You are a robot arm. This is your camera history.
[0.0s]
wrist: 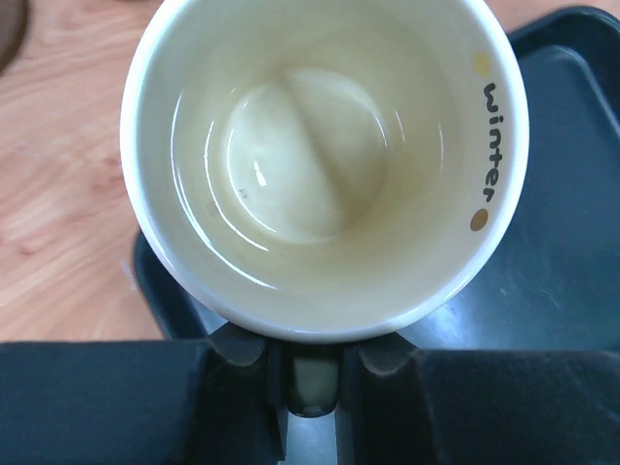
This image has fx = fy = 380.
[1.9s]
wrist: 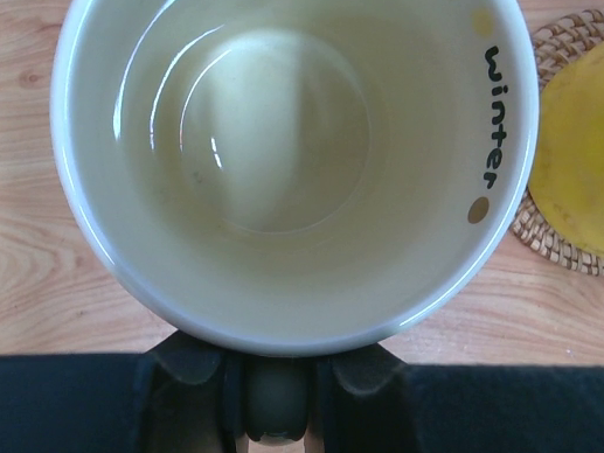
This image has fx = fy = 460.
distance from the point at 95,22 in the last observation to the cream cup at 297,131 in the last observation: 0.07 m
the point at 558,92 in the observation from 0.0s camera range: 0.26 m
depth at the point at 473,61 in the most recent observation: 0.09 m
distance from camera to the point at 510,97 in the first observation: 0.08 m
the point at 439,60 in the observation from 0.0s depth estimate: 0.09 m
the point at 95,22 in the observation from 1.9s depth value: 0.08 m
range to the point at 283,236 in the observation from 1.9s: 0.14 m
